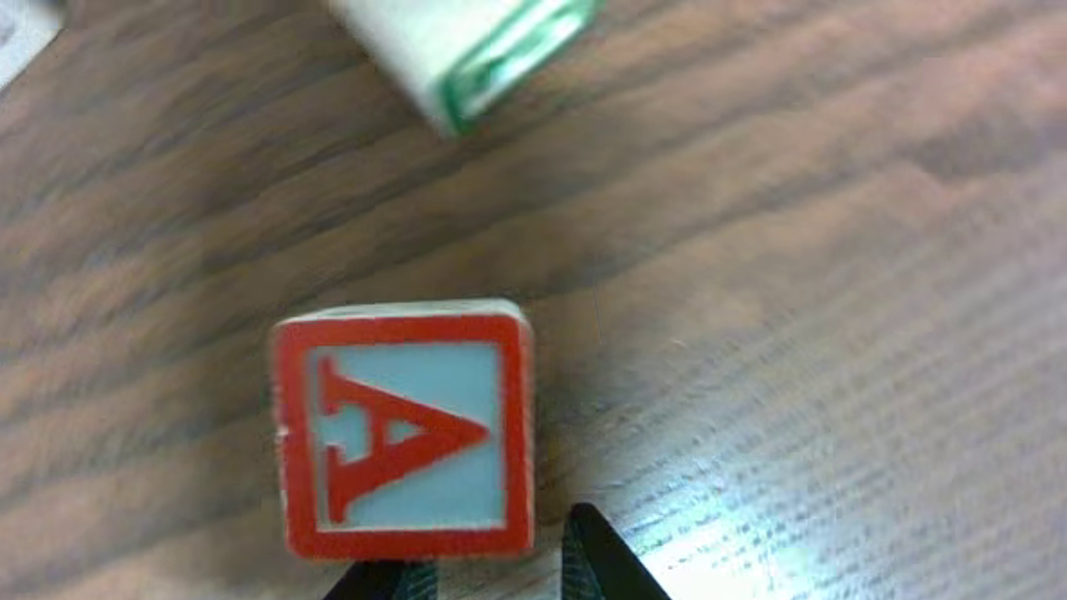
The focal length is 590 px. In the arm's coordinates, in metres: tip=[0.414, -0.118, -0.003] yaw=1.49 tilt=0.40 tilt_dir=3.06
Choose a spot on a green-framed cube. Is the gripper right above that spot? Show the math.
Green-framed cube: pixel (482, 51)
Where the gripper would land: (489, 517)
Gap right in the picture: about -0.002 m
Gap up in the picture: about 0.068 m
Picture right, in the arm's axes = (cos(yaw), sin(yaw)) = (cos(1.49), sin(1.49)) = (0.081, 0.997)
Picture up, in the arm's axes = (-sin(yaw), cos(yaw)) = (-0.997, 0.081)
Move = gap right * picture right + gap up * picture up = -0.002 * (0.081, 0.997) + 0.068 * (-0.997, 0.081) = (-0.068, 0.004) m
Goal = tip + move = (0.414, -0.118) + (-0.068, 0.004) = (0.346, -0.114) m
Distance to move = sqrt((-0.068)^2 + 0.004^2) = 0.068 m
Lined up (within 0.02 m)? 0.068 >= 0.02, so no
